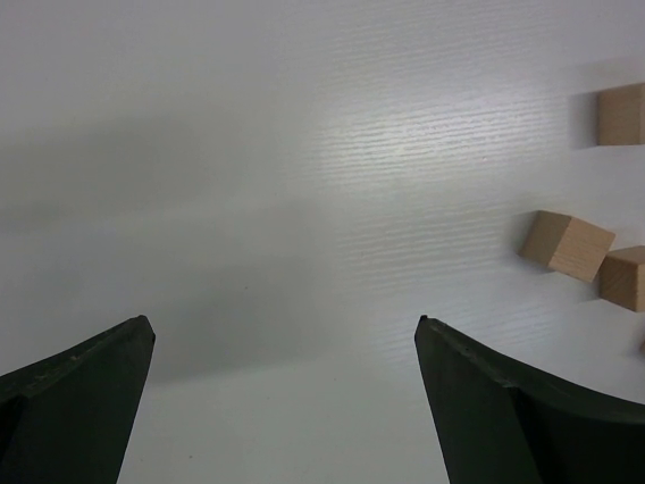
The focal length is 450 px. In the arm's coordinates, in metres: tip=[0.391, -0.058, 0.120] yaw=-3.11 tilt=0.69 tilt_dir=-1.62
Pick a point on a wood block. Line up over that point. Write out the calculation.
Wood block: pixel (631, 269)
Spot straight below the gripper: (277, 270)
Offset right in the image ~ 0.198 m
Offset up in the image ~ 0.000 m
Image right, in the arm's axes = (cos(yaw), sin(yaw)) = (cos(-3.11), sin(-3.11)) = (-1.000, -0.032)
Image up, in the arm's axes = (-sin(yaw), cos(yaw)) = (0.032, -1.000)
Move = offset right * image right + offset up * image up = 0.198 * (-1.000, -0.032) + 0.000 * (0.032, -1.000) = (-0.198, -0.006) m
Goal = tip + move = (0.391, -0.058) + (-0.198, -0.006) = (0.193, -0.064) m
Length of the move = sqrt((-0.198)**2 + (-0.006)**2) = 0.198 m
Lined up before moving (within 0.02 m)? 0.198 >= 0.02, so no
